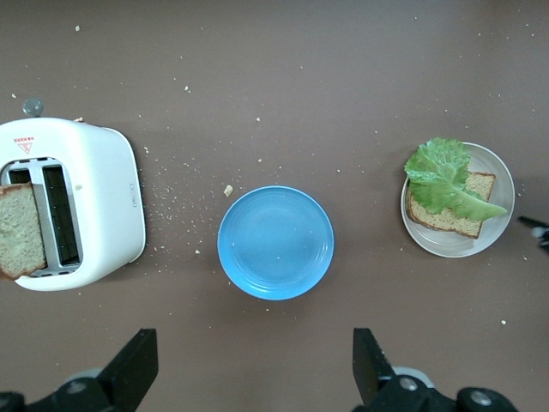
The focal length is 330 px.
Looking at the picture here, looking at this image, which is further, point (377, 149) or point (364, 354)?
point (377, 149)

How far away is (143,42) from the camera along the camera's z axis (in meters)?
0.548

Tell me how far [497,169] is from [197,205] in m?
0.520

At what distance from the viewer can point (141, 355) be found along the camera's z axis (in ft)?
0.437

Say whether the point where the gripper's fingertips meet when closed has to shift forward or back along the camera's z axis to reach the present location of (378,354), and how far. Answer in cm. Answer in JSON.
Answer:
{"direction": "back", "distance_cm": 4.2}

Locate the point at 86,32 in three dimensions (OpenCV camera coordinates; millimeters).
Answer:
(-316, -294, 545)

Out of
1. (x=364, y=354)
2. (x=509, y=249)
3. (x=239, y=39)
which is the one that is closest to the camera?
(x=364, y=354)

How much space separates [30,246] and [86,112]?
26.3 centimetres

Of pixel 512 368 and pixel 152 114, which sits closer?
pixel 152 114

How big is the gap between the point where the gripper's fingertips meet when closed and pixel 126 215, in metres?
0.406

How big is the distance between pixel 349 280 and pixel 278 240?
0.149m

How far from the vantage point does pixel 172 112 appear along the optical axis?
56.2 centimetres

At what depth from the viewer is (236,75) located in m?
0.557

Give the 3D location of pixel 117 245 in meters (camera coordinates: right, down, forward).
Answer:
(-0.226, 0.050, 0.470)

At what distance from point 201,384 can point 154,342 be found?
547 millimetres

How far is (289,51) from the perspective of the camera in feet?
1.820

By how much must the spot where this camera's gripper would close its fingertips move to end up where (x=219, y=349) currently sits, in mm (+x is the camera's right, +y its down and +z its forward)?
(-97, 195, 445)

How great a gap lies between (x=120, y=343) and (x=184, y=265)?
191 mm

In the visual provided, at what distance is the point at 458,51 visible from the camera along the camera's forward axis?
55.9 cm

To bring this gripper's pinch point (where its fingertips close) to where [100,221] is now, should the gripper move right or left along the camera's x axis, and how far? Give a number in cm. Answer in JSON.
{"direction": "left", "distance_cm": 21.9}

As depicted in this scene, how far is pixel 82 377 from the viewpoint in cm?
10.9

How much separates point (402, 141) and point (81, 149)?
1.617 ft

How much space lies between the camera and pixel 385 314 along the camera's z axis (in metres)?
0.608

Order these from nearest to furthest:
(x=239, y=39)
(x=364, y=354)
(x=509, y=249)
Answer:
(x=364, y=354)
(x=239, y=39)
(x=509, y=249)

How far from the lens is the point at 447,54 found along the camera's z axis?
22.02 inches

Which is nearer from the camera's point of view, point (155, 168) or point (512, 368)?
point (155, 168)

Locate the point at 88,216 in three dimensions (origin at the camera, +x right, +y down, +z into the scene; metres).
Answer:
(-0.238, 0.009, 0.417)
